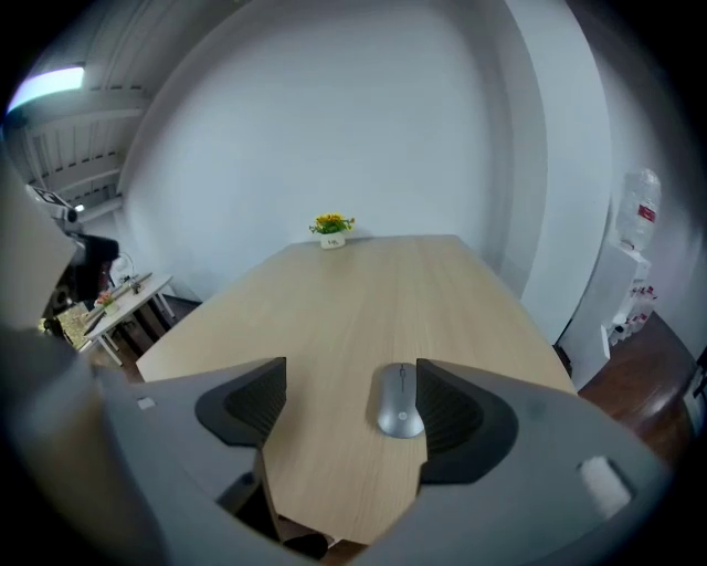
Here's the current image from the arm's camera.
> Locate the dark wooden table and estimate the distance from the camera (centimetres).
No dark wooden table in view, so I can't say.
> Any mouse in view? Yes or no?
Yes
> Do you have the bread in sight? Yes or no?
No
